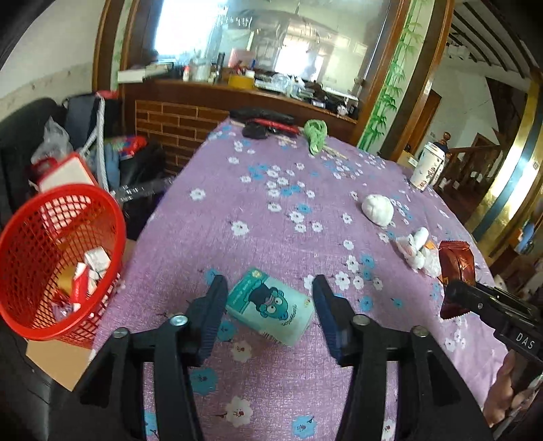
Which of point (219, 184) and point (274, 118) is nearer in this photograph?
point (219, 184)

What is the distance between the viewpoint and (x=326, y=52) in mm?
707

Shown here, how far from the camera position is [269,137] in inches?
21.45

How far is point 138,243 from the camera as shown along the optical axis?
20.4 cm

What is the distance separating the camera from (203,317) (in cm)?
7.8

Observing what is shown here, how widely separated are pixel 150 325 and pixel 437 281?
443 mm

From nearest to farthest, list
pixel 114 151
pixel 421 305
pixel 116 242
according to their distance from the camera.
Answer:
pixel 116 242 < pixel 421 305 < pixel 114 151

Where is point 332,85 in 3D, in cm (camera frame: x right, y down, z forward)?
(30.3, -68.1, 81.8)

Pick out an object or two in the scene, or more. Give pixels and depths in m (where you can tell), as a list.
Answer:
- red mesh waste basket [61, 268]
- wooden stair rail [475, 163]
- teal tissue pack [270, 305]: 0.176 m

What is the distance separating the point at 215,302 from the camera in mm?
92

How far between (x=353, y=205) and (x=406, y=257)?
0.490 feet

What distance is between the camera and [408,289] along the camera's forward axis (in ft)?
0.849

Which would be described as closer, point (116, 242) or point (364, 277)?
point (116, 242)

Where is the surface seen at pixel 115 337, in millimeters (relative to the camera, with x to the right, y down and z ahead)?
(-62, 45, 58)

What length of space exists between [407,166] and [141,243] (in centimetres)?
383.9

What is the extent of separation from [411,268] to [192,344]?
361 mm

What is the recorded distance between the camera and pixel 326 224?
32.1cm

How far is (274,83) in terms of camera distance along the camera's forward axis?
0.740 metres
